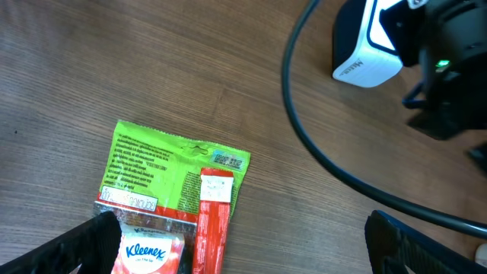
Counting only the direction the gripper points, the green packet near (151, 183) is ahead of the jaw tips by 5in.
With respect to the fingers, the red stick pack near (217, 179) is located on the left.
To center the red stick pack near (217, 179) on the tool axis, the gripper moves 1in to the left and 3in down.
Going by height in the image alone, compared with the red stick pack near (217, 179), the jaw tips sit lower.
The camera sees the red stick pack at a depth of 10in.
